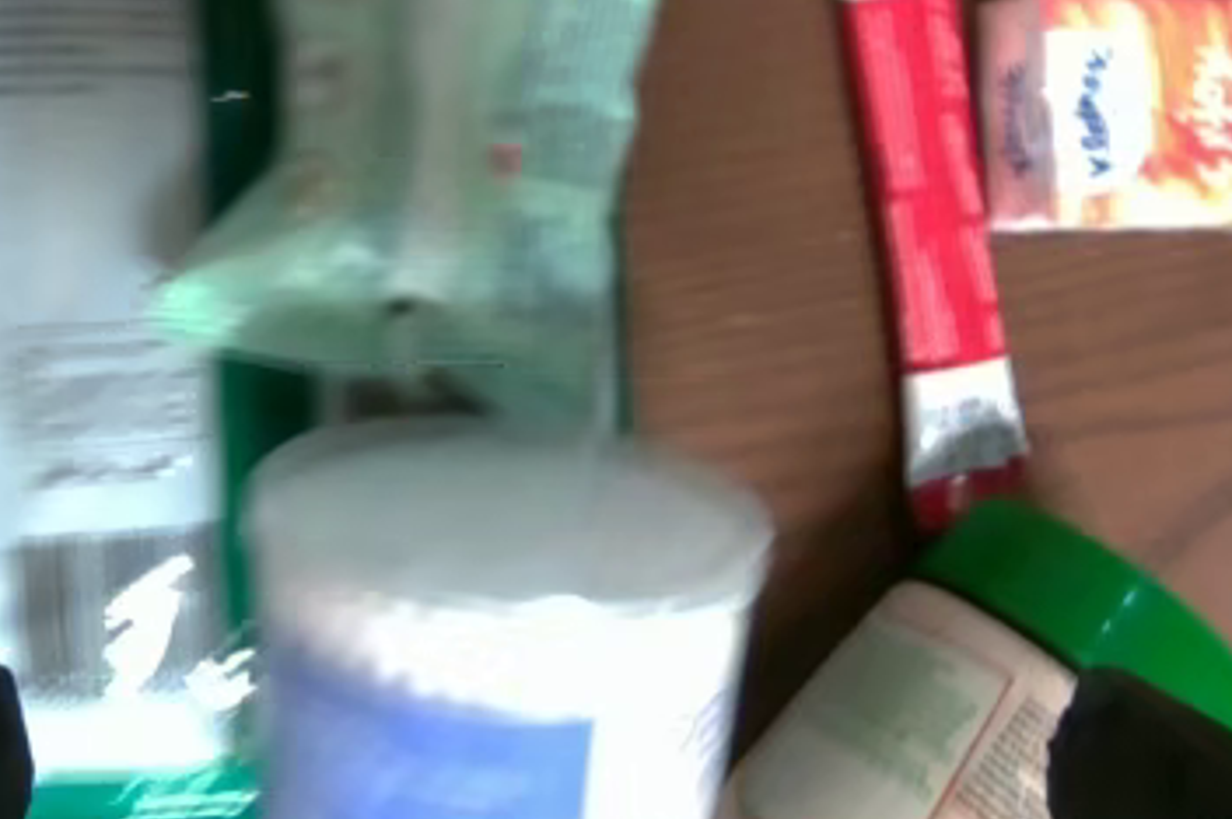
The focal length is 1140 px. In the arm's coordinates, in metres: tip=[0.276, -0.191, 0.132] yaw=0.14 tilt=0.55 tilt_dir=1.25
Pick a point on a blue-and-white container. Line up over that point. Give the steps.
Blue-and-white container: at (509, 575)
Where the gripper would land: (411, 595)
Error right in the image ~ 0.012 m
Error up in the image ~ 0.002 m
Image right, in the arm's axes = (cos(yaw), sin(yaw)) = (cos(0.14), sin(0.14)) = (0.990, 0.140)
Image up, in the arm's axes = (-sin(yaw), cos(yaw)) = (-0.140, 0.990)
Move = error right * image right + error up * image up = 0.012 * (0.990, 0.140) + 0.002 * (-0.140, 0.990) = (0.012, 0.004) m
Target = tip + move = (0.276, -0.191) + (0.012, 0.004) = (0.288, -0.187) m
Distance to move = sqrt(0.012**2 + 0.004**2) = 0.013 m
Already lined up (within 0.02 m)? 0.013 < 0.02, so yes
